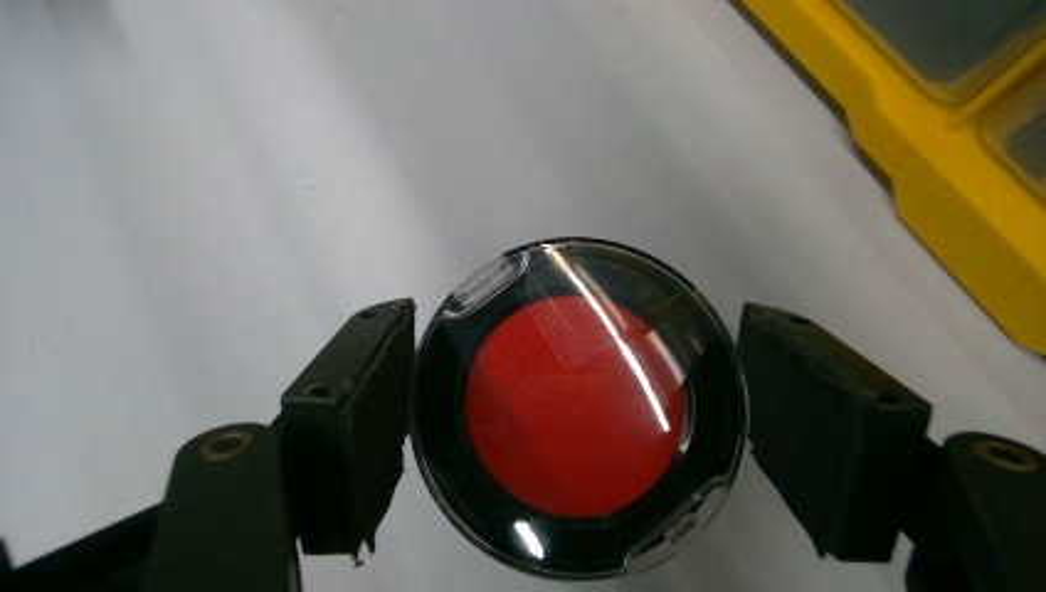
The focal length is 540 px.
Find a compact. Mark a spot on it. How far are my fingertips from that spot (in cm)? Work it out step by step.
Where the fingertips would meet: at (564, 337), depth ~ 11.2 cm
Compact: at (578, 403), depth ~ 8.1 cm
Ahead = object depth - fingertip depth = 8.1 - 11.2 = -3.1 cm
Right of the fingertips ~ 0.0 cm
Down from the fingertips ~ 0.8 cm
Total distance = sqrt(ahead**2 + right**2 + down**2) = sqrt((-3.1)**2 + 0.0**2 + 0.8**2) = 3.2 cm
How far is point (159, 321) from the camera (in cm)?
16.6
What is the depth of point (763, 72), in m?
0.177
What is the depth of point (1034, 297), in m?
0.134
